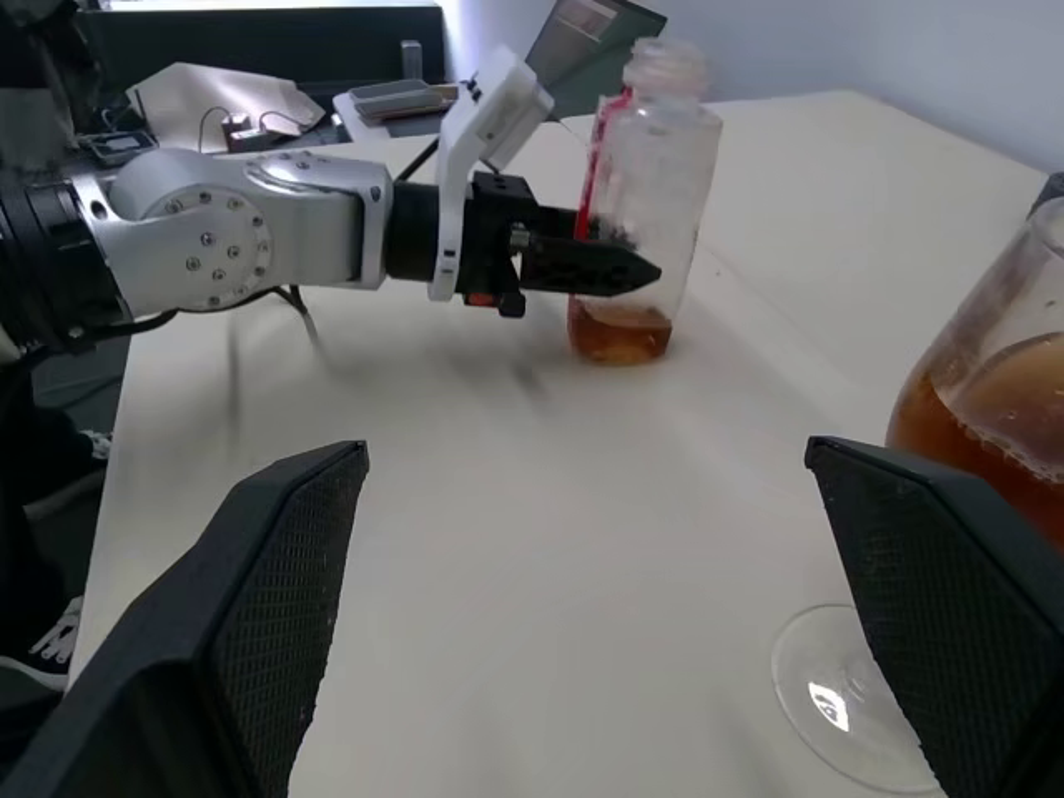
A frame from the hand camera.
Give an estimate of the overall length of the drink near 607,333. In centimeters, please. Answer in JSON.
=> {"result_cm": 5.7}
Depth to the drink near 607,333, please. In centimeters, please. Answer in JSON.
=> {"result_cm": 36.5}
